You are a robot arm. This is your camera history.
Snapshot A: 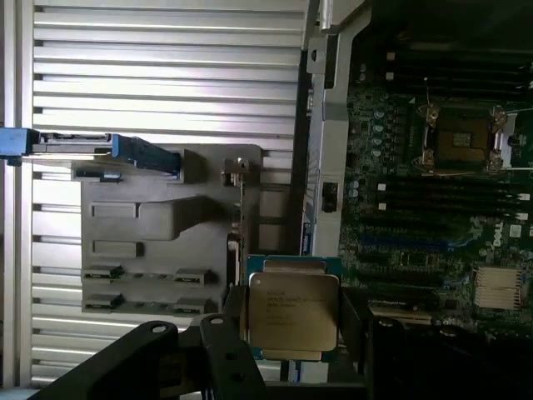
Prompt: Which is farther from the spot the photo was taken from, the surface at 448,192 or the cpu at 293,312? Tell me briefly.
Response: I think the surface at 448,192.

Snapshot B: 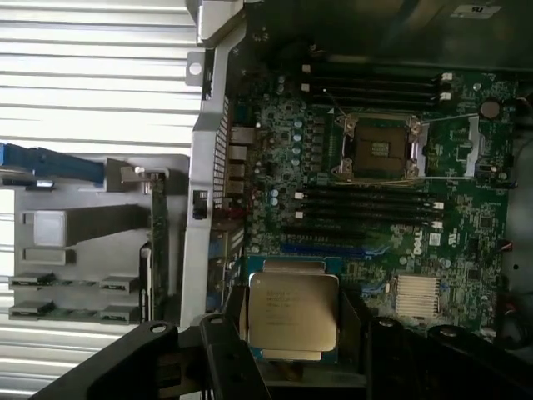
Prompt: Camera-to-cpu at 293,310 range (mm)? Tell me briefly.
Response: It's roughly 136 millimetres from the lens.

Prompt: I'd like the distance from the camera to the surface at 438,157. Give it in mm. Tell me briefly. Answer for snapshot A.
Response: Depth: 355 millimetres.

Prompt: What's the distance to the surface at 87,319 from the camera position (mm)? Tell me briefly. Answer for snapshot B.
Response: Estimated at 380 millimetres.

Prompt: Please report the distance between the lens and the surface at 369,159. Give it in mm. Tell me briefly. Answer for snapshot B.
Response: Around 362 millimetres.

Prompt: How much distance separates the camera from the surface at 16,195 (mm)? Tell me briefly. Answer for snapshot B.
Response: It's roughly 401 millimetres from the lens.

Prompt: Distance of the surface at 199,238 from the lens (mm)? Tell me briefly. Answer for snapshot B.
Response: It's about 222 millimetres away.

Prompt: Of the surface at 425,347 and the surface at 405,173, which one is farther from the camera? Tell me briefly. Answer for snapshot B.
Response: The farther one is the surface at 405,173.

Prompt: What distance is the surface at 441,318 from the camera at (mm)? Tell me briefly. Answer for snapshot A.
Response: Its depth is about 363 millimetres.

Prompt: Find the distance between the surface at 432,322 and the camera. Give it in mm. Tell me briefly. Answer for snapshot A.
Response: The camera is 360 millimetres from the surface at 432,322.

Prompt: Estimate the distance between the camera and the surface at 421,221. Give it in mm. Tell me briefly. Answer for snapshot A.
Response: That's 361 millimetres.

